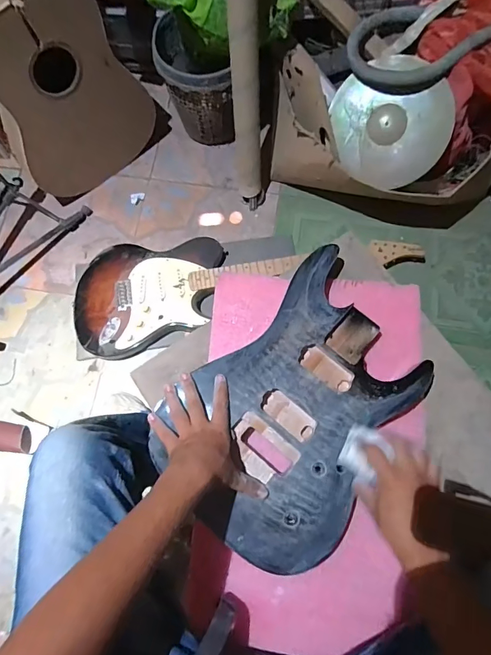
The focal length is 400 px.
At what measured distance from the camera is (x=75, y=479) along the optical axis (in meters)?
0.483

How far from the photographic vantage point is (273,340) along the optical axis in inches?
23.42

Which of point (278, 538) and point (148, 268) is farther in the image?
point (148, 268)

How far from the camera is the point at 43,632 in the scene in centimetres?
29.1

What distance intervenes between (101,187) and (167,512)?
105.5cm

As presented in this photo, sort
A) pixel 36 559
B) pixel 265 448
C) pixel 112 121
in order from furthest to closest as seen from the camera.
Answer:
pixel 112 121 > pixel 265 448 > pixel 36 559

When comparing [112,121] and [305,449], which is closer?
[305,449]

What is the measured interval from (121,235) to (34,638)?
40.53 inches

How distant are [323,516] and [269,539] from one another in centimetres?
7.8

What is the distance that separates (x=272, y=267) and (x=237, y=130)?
0.357 meters

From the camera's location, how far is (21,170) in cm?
110.4

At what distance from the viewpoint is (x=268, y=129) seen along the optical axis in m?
1.218

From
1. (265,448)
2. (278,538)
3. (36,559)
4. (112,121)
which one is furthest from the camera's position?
(112,121)

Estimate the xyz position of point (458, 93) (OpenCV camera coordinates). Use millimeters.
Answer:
(485, -533, 909)

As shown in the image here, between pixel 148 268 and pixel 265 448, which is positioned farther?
pixel 148 268

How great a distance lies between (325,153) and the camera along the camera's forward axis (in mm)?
979

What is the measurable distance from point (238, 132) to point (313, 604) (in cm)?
99.9

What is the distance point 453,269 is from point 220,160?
75.6 cm

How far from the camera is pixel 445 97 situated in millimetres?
903

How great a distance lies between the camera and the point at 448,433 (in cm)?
59.9

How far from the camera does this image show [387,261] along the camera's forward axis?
1.073 meters

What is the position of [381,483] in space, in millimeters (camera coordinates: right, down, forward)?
(160, 184, 471)

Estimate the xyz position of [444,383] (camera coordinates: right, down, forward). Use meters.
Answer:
(0.308, 0.086, 0.616)
